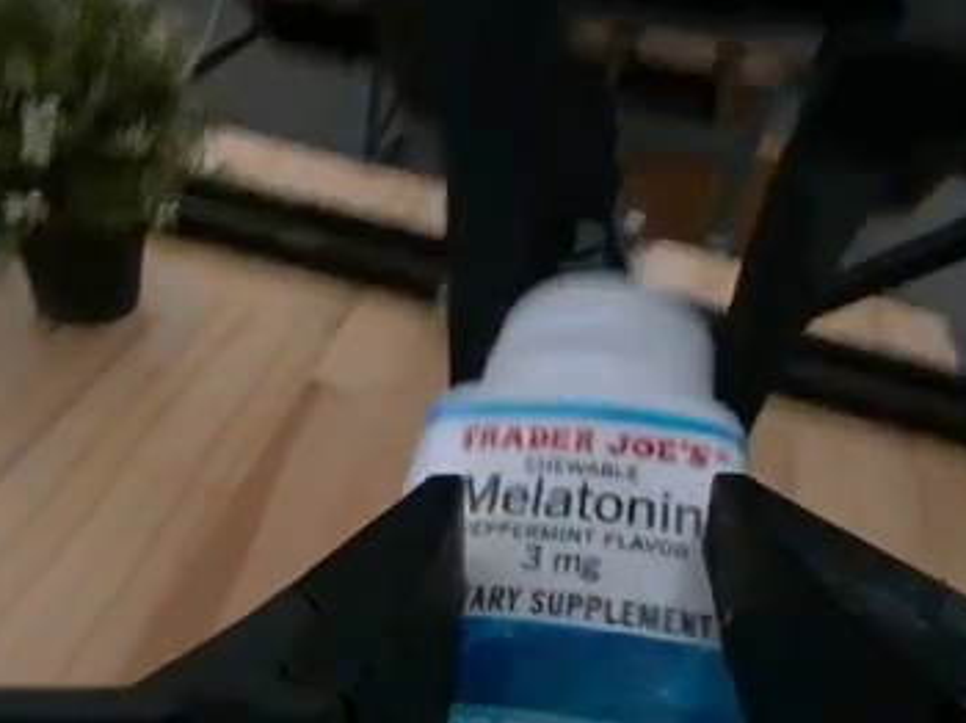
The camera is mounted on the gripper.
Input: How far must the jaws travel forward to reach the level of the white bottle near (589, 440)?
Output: 0.3 inches
